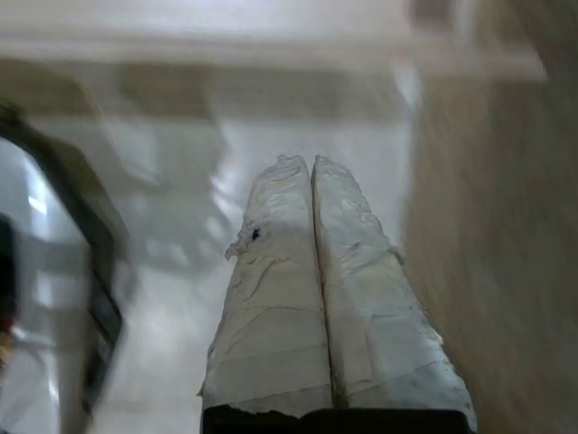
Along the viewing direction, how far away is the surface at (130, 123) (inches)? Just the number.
28.4
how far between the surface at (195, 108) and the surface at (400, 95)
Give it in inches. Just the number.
12.7
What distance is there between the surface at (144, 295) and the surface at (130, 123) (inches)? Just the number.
12.5
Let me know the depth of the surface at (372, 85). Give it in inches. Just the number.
30.1
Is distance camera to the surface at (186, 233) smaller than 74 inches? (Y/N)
Y
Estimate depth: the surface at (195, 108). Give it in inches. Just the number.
28.8
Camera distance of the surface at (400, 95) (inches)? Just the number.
30.6
